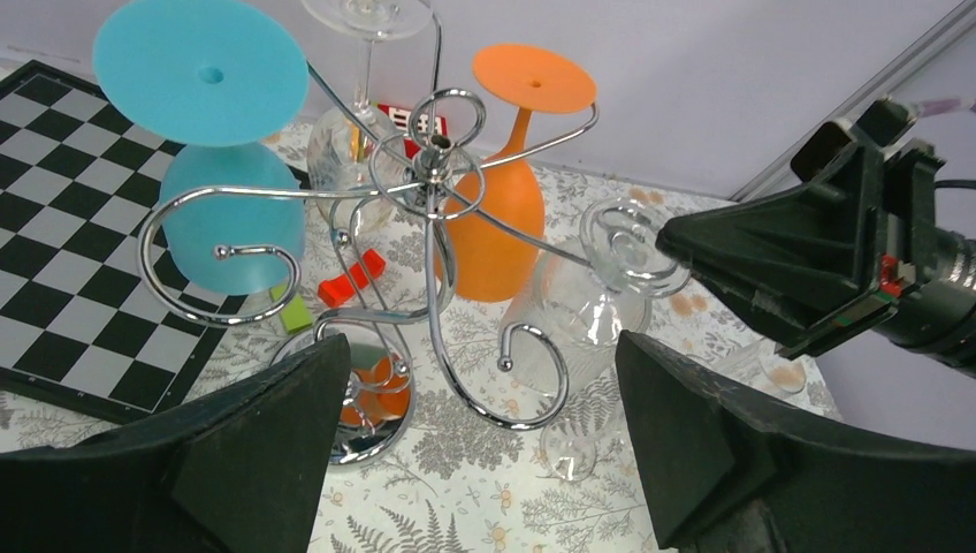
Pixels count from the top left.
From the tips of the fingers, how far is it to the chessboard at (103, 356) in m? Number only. 0.410
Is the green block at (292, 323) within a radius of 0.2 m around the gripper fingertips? no
